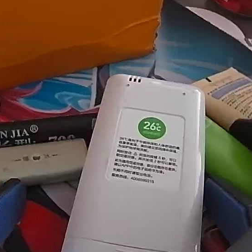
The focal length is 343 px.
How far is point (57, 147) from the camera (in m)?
0.175
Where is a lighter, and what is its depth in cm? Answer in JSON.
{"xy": [10, 166], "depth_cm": 16.2}
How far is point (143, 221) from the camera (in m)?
0.120
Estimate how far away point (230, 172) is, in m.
0.168
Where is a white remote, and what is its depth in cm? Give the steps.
Pixel: (143, 164)
Opposite edges: (82, 173), (203, 183)
Apparent size = √((203 - 82)² + (183 - 173)²) = 121 px
Real size ≈ 4.9 cm
Depth = focal length × real size / apparent size = 343 × 4.9 / 121 = 13.9 cm
